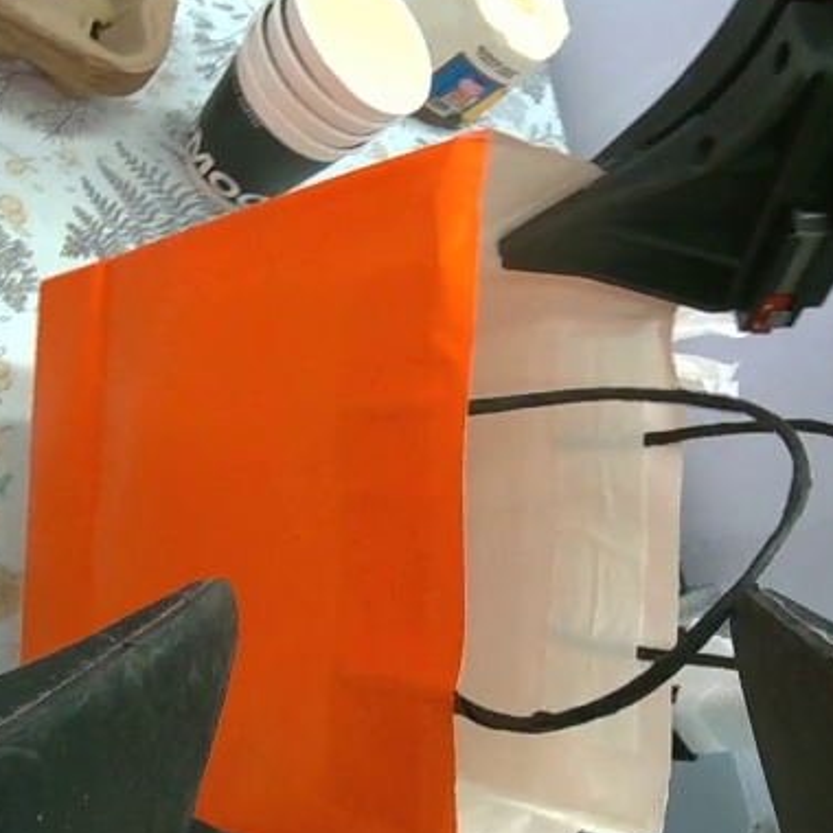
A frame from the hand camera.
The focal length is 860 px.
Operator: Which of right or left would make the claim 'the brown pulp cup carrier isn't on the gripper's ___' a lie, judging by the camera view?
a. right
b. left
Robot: b. left
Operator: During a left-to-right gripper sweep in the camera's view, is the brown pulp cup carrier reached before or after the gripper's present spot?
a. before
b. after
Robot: a. before
